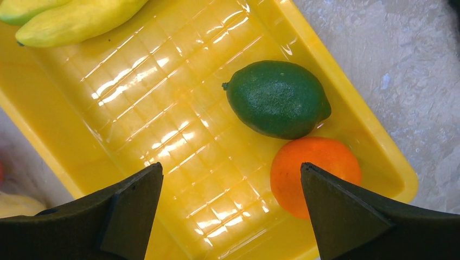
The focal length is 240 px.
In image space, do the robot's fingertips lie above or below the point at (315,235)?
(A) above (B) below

A

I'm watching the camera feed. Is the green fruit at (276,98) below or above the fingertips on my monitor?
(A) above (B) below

A

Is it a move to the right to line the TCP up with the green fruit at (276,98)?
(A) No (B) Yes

B

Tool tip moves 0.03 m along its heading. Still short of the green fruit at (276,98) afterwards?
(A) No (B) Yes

B

